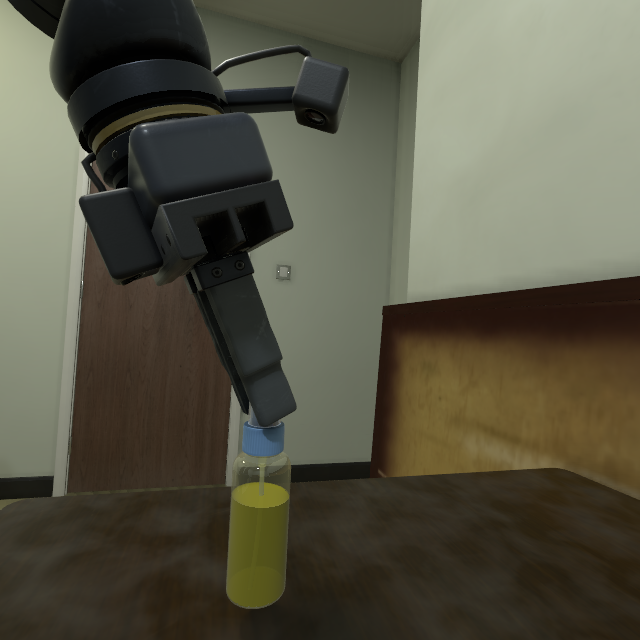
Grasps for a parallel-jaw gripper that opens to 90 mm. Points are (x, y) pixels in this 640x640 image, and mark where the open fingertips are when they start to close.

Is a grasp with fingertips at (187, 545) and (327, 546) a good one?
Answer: Yes

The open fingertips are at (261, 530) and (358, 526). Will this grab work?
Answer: No

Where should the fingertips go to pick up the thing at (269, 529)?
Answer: [[206, 550], [307, 548]]

